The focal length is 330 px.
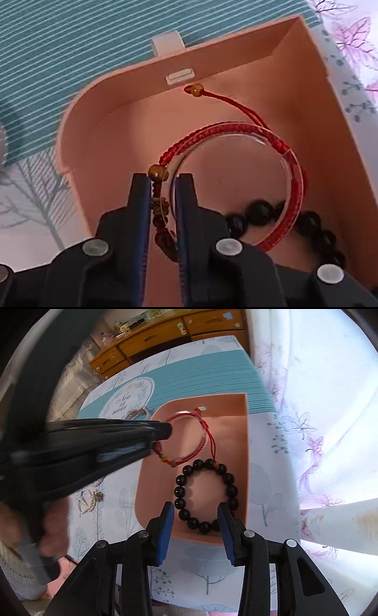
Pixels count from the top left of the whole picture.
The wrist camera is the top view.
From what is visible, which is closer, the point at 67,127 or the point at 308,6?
the point at 67,127

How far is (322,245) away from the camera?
174 millimetres

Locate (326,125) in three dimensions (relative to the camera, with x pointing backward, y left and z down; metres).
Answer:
(-0.165, -0.074, -0.013)

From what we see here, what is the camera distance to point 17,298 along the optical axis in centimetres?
6.8

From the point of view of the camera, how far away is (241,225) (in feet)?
0.56

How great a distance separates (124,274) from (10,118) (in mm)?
145

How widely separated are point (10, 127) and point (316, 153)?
0.18 metres

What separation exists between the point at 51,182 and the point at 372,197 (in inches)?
6.76

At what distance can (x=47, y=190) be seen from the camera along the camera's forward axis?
17.7 centimetres

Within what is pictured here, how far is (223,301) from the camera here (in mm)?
76

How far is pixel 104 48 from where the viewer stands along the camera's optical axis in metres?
0.19

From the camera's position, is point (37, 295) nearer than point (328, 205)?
Yes

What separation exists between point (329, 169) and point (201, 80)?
0.09 m

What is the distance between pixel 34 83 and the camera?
184 millimetres

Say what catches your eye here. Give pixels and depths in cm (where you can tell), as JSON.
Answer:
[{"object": "red cord bracelet", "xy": [280, 153]}, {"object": "open pink box", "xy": [344, 133], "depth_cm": 15.3}]

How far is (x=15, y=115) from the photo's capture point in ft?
0.59

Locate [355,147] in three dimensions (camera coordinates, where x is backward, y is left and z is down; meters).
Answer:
(-0.148, -0.082, 0.000)

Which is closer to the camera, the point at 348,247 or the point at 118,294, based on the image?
the point at 118,294
